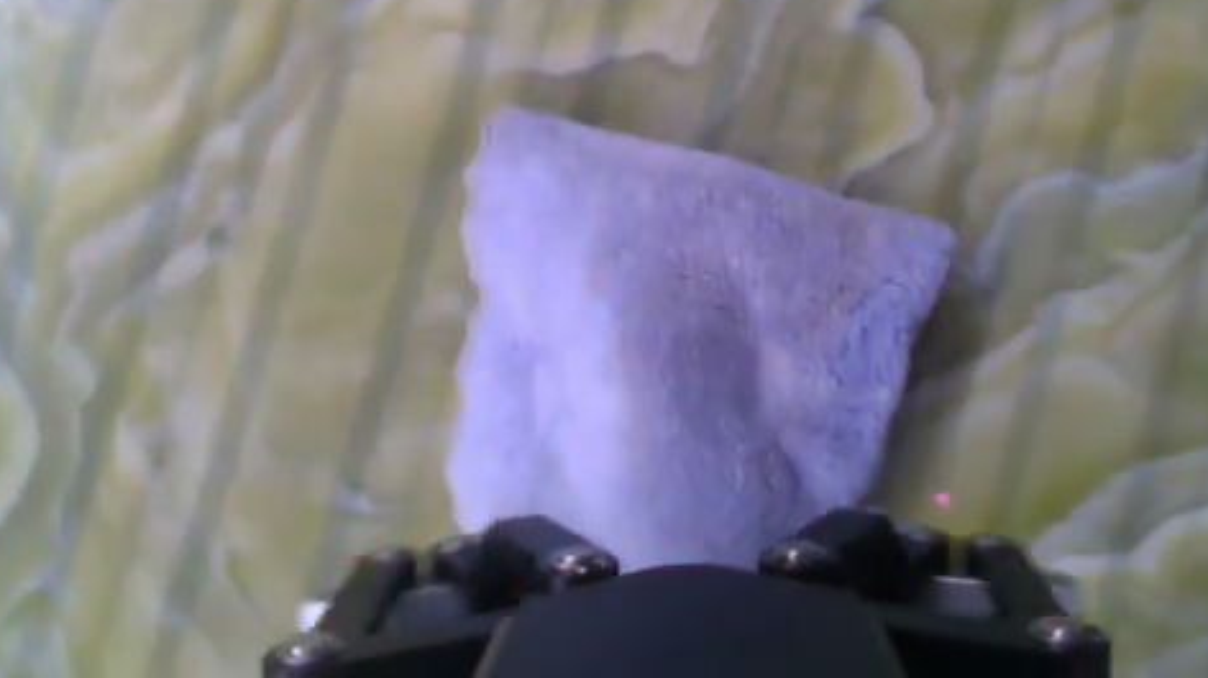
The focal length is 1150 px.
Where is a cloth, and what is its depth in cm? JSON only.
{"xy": [707, 295], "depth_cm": 33.0}
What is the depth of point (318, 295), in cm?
36.5
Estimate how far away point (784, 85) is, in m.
0.370
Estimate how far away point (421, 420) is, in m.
0.364
